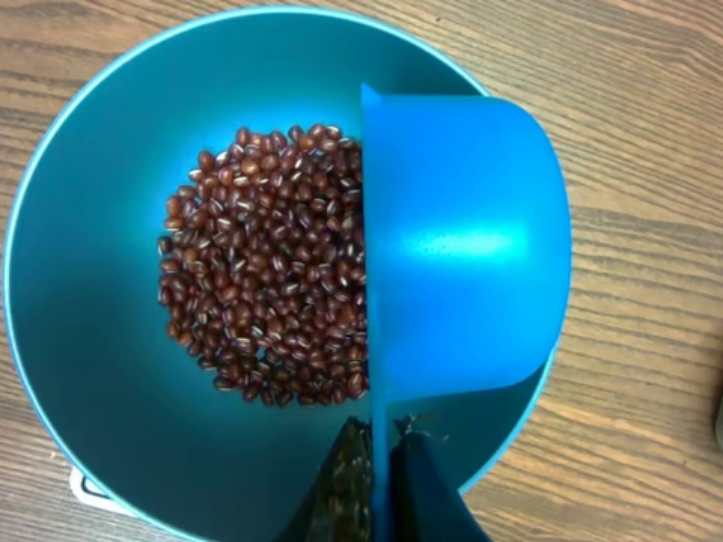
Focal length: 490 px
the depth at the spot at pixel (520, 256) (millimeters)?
Somewhere near 101 mm.
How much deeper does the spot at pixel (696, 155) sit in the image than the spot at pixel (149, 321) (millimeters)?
Depth difference is 65 mm.
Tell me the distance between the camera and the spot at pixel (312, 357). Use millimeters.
The camera is 204 mm from the spot at pixel (312, 357).
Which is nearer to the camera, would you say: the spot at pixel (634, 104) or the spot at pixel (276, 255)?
The spot at pixel (276, 255) is closer to the camera.
